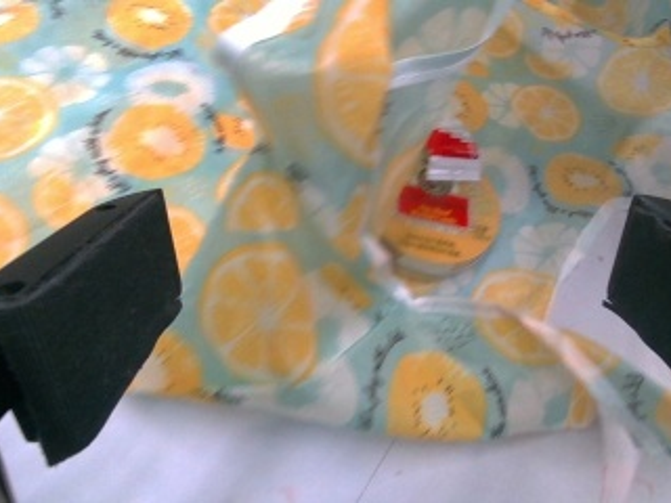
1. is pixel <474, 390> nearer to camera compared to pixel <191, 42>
Yes.
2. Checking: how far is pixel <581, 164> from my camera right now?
~27.5 centimetres.
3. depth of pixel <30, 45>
~25.2 centimetres.
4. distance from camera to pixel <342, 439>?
~19.1 centimetres.
